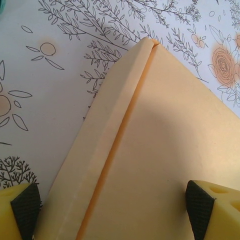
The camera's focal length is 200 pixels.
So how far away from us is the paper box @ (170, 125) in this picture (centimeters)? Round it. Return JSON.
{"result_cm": 10}

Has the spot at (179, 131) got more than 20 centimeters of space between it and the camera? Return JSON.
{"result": false}

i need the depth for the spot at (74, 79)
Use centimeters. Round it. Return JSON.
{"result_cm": 11}

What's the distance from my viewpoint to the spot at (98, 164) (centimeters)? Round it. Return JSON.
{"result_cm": 8}

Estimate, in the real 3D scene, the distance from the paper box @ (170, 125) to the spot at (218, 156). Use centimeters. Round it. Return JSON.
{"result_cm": 4}

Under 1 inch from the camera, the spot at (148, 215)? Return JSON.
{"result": false}

